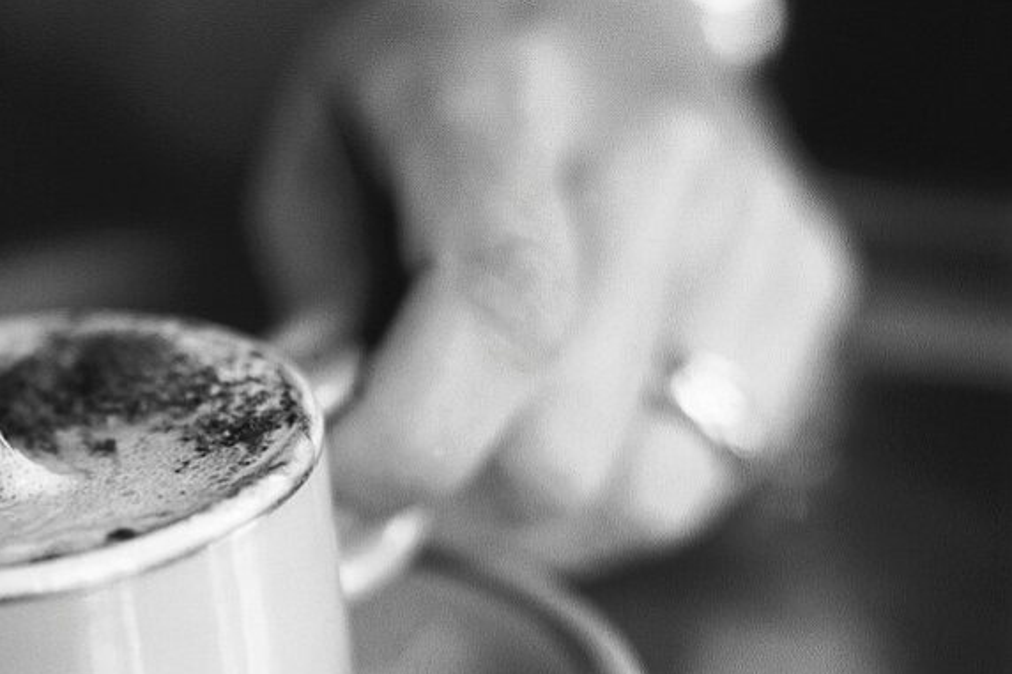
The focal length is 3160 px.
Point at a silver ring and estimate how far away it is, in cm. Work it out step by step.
Position in the image: (715, 405)
Edge pixels: (671, 365), (763, 453)
Apparent span = √((763 - 671)² + (453 - 365)²) = 127 px
True span ≈ 1.8 cm
Depth = focal length · true span / apparent span = 3160 · 1.8 / 127 = 44.8 cm
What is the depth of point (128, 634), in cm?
33.3
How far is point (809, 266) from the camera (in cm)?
48.8
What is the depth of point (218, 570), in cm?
33.7
